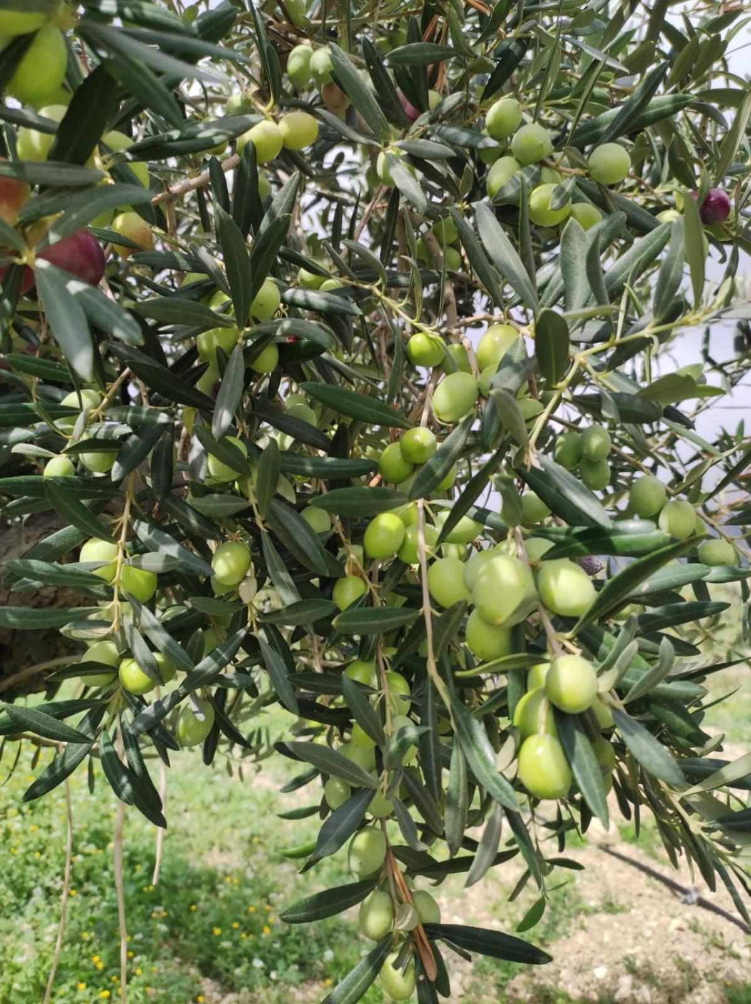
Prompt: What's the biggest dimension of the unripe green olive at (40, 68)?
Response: Approx. 2.4 centimeters

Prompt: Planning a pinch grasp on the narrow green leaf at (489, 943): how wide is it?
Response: Approx. 1.0 centimeters

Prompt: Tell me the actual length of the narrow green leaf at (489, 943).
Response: Approx. 5.5 centimeters

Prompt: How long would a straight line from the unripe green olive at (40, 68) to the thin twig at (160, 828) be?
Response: Approx. 37.9 centimeters

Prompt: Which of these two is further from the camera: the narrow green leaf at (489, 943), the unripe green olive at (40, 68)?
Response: The narrow green leaf

